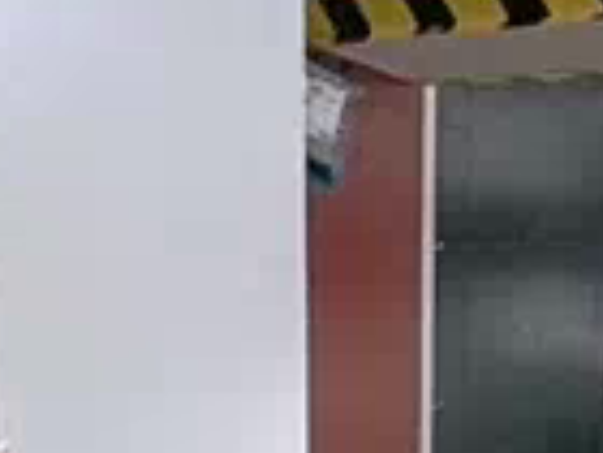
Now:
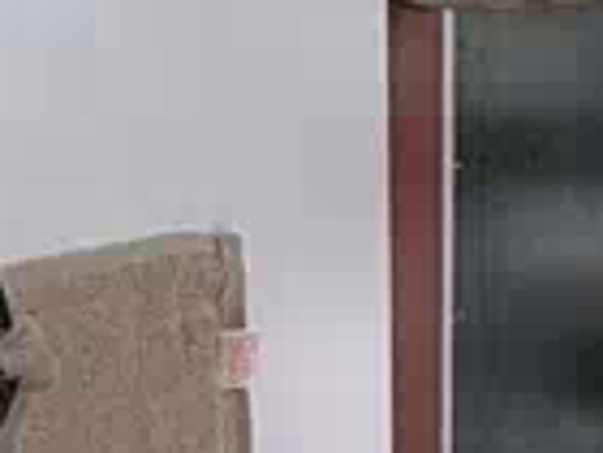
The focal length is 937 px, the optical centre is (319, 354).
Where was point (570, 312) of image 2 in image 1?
[555, 402]
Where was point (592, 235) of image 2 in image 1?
[577, 323]
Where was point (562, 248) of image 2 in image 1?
[547, 335]
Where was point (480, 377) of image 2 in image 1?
out of view
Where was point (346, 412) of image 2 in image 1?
out of view
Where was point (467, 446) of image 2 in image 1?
out of view
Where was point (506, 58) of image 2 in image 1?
[489, 139]
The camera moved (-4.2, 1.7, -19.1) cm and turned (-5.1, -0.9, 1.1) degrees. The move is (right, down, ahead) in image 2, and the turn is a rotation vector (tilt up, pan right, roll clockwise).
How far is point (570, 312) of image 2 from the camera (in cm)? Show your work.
Match in image 1: (555, 402)
Lens distortion: small
Without the rotation = (555, 402) rotated by (5.1, 0.9, -1.1) degrees = (571, 314)
Parallax in y = 314 - 312 = 2 px, too small to triangulate
Estimated depth ≈ 492.0 cm
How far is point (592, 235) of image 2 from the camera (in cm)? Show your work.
Match in image 1: (577, 323)
Lens distortion: small
Without the rotation = (577, 323) rotated by (5.1, 0.9, -1.1) degrees = (593, 234)
Parallax in x = 593 - 592 = 1 px, too small to triangulate
Estimated depth ≈ 529.1 cm
